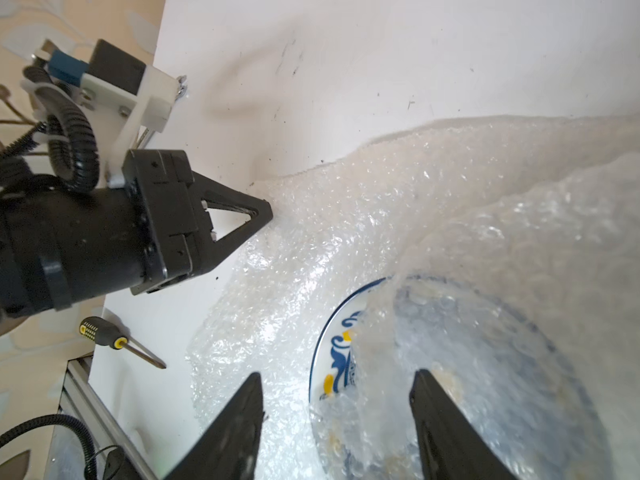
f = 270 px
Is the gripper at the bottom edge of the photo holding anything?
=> No clear grip is visible; its two dark fingers are apart, in front of the plate and bubble wrap.
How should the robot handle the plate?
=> It should grip the plate gently by its rim and keep it cushioned, since it may be breakable.
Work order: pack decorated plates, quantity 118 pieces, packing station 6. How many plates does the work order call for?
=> The work order calls for 118 plates.
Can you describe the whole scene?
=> A round plate with a blue and yellow pattern lies on a white surface, partly covered by clear bubble wrap. A black robot arm with a pointed gripper reaches in from the left, and a black and yellow screwdriver lies below it. Two dark gripper fingers show at the bottom edge of the view.
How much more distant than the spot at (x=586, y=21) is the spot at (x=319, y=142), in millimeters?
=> Approx. 91 mm
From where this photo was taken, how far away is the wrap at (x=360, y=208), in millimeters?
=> Approx. 201 mm
